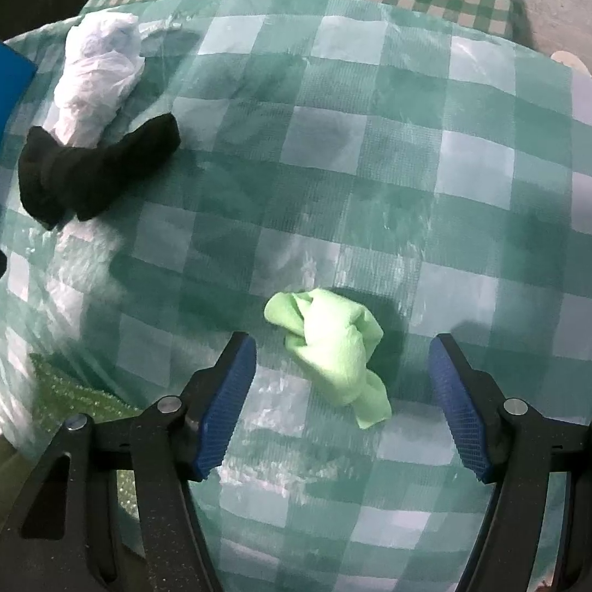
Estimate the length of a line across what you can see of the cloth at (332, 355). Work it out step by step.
Actual size ~ 3.1 cm
Opposite edges: (309, 374), (376, 321)
Size in the image = sqrt((376 - 309)**2 + (374 - 321)**2) = 85 px
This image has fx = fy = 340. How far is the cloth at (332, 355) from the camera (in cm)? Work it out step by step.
Depth = focal length * actual size / size in the image = 340 * 3.1 / 85 = 12.4 cm
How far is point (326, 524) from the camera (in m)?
0.130
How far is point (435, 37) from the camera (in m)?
0.142
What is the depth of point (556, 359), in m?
0.126
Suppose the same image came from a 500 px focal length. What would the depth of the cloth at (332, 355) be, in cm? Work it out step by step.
Depth = focal length * actual size / size in the image = 500 * 3.1 / 85 = 18.2 cm
